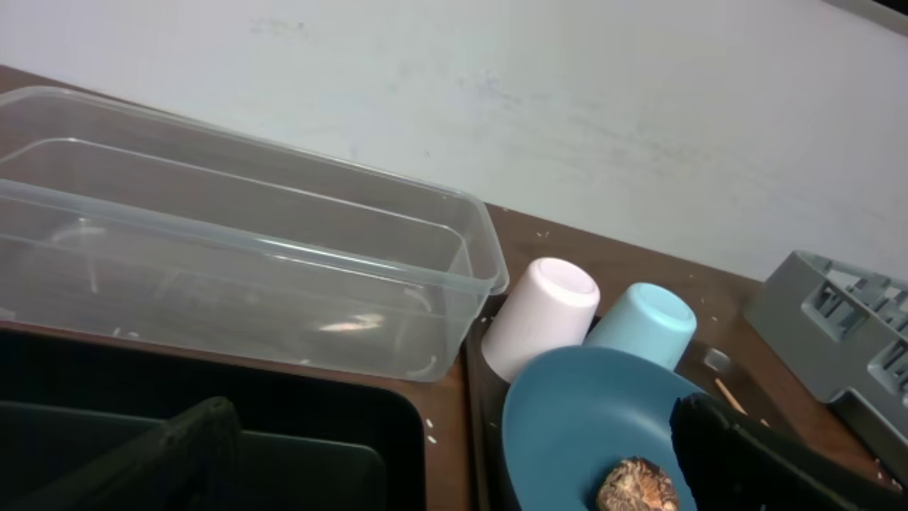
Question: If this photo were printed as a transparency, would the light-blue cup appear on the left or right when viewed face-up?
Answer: right

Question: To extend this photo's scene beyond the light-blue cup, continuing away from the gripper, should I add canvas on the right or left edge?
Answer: right

